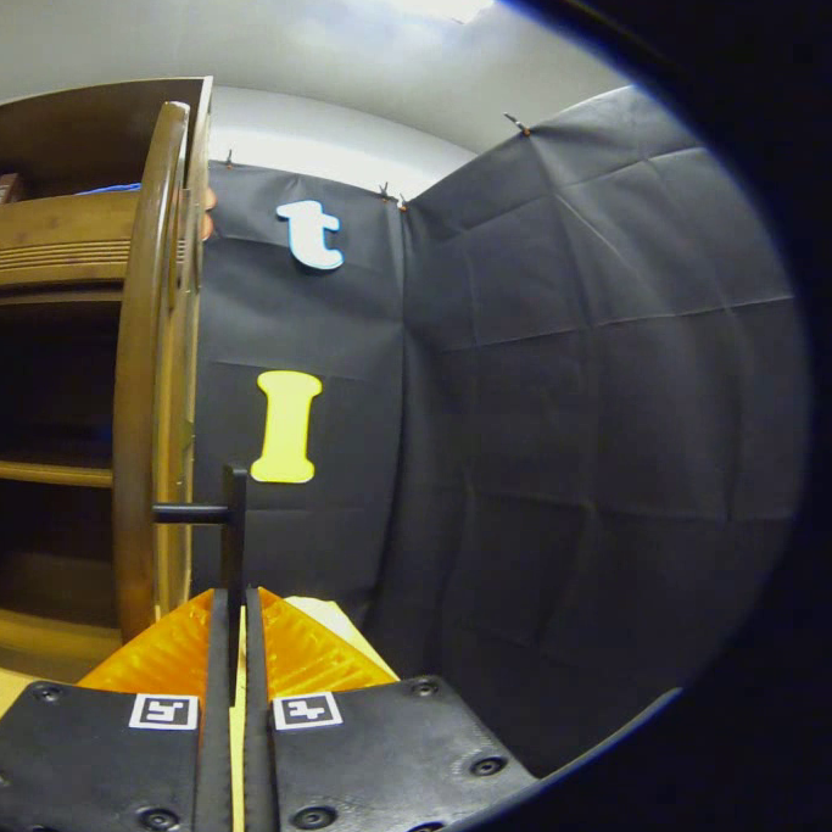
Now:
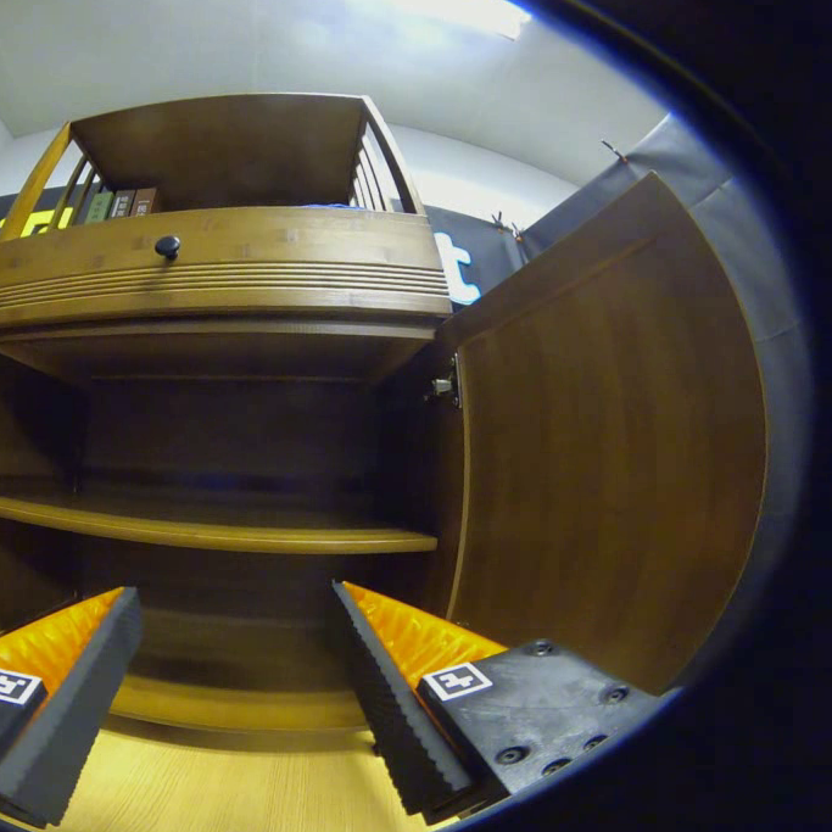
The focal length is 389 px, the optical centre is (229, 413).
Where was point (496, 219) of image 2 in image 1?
[382, 190]
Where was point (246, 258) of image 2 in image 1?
[22, 244]
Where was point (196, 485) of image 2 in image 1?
[27, 436]
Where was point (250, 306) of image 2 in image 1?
[11, 284]
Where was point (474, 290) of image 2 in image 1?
[332, 254]
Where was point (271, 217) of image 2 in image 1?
[51, 207]
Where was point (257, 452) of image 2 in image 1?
[77, 407]
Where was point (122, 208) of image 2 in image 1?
out of view
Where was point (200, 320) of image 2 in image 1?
out of view
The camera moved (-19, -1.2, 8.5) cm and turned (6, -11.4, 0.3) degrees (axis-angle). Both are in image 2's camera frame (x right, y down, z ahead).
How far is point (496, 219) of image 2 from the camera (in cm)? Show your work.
Same point in image 1: (382, 190)
Lens distortion: too large to triangulate
Estimated depth ≈ 98.9 cm
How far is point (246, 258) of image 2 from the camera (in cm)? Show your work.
Same point in image 1: (22, 244)
Lens distortion: too large to triangulate
Estimated depth ≈ 36.4 cm
